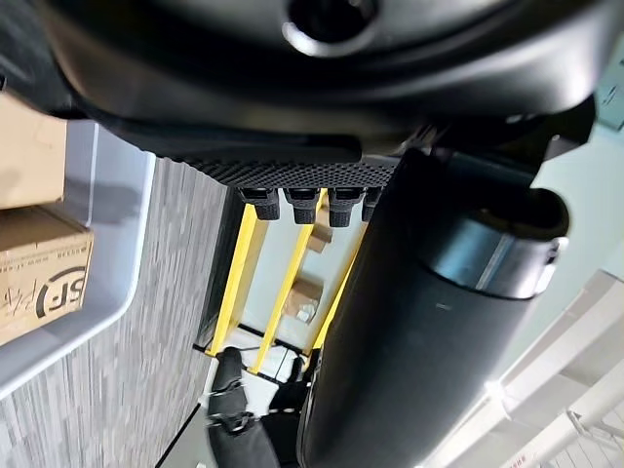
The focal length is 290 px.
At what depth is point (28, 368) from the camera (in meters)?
0.38

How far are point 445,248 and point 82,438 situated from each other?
1.89 m

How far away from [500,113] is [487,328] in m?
0.04

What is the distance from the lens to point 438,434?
68 millimetres

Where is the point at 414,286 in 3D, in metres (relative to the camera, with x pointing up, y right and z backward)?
(-0.007, 0.016, -0.054)

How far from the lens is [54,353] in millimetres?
408

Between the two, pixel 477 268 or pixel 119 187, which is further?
pixel 119 187

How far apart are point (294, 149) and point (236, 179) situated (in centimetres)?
4.8

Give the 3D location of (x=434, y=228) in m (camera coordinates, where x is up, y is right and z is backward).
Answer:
(0.003, 0.018, -0.050)

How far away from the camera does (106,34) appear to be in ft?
0.13

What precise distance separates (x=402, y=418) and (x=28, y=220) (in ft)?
1.70

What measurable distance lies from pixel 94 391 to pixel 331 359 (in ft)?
5.47

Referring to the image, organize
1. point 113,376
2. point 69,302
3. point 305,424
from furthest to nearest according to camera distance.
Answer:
point 113,376 > point 69,302 > point 305,424

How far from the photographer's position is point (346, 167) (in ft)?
0.25

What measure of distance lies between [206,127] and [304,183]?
0.161ft

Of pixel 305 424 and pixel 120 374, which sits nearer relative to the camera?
pixel 305 424

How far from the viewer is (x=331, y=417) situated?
75mm

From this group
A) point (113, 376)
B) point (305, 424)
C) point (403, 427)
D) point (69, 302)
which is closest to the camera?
point (403, 427)

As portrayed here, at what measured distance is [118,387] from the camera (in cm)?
144.3

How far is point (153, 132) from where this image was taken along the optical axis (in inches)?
2.17

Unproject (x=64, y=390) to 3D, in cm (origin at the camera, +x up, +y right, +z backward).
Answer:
(-53.5, -97.7, -109.1)

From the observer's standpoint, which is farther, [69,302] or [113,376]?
[113,376]

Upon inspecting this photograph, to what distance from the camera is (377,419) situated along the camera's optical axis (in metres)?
0.07
